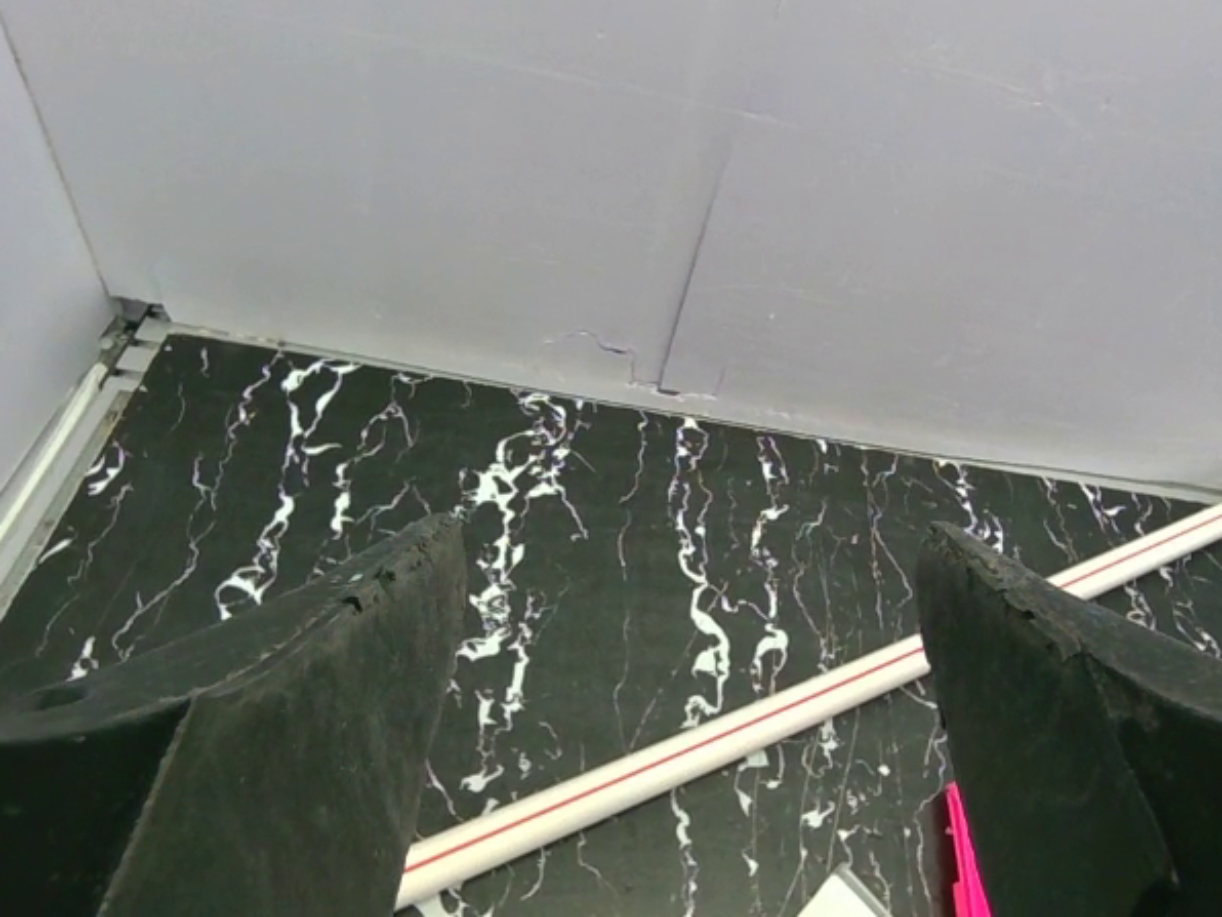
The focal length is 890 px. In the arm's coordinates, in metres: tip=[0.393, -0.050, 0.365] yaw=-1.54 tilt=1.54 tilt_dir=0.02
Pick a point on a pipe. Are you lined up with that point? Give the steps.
Pipe: pixel (556, 813)
Going straight down, the gripper lands: below the image
Gap right in the image ≈ 0.007 m
Gap up in the image ≈ 0.046 m
Image right, in the arm's axes = (cos(yaw), sin(yaw)) = (cos(-1.54), sin(-1.54)) = (0.031, -1.000)
Image up, in the arm's axes = (-sin(yaw), cos(yaw)) = (1.000, 0.031)
Move = gap right × image right + gap up × image up = 0.007 × (0.031, -1.000) + 0.046 × (1.000, 0.031) = (0.046, -0.006) m
Target = tip + move = (0.393, -0.050) + (0.046, -0.006) = (0.439, -0.056) m
Distance to move = √(0.046² + (-0.006)²) = 0.046 m
Lined up (within 0.02 m)? 0.046 ≥ 0.02, so no
